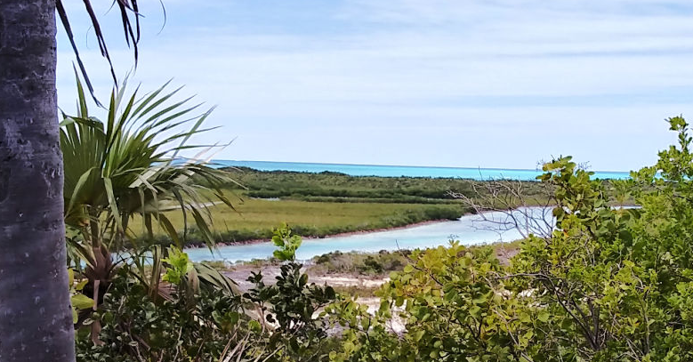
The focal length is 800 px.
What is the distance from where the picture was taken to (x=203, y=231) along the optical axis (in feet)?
13.5

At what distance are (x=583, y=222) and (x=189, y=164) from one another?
2.10 m

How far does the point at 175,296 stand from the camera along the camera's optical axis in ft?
11.6

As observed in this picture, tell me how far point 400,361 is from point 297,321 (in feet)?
1.58

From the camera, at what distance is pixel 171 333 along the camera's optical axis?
10.7ft

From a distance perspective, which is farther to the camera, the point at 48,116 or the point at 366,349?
the point at 366,349

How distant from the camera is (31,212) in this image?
5.01 feet

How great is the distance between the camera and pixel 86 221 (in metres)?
4.12

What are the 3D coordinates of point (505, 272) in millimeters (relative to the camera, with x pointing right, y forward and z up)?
(626, 3213, -363)

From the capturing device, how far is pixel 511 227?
3593 millimetres

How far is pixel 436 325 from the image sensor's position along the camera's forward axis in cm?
335

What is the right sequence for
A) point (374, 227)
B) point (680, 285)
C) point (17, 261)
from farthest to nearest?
point (374, 227) > point (680, 285) > point (17, 261)

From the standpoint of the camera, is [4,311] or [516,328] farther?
[516,328]

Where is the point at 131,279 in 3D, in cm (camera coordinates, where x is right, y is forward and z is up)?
(-99, 361, -45)

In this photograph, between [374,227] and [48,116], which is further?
[374,227]

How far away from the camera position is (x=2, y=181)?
4.98 feet

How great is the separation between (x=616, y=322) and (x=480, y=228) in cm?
72

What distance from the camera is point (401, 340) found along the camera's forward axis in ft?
11.3

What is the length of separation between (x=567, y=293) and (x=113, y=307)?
1.85 m

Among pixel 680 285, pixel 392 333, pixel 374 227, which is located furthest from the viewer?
pixel 374 227

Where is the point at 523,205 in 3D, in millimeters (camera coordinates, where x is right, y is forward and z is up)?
(780, 3616, -108)

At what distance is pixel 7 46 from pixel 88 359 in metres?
1.87

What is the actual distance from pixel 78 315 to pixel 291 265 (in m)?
1.25
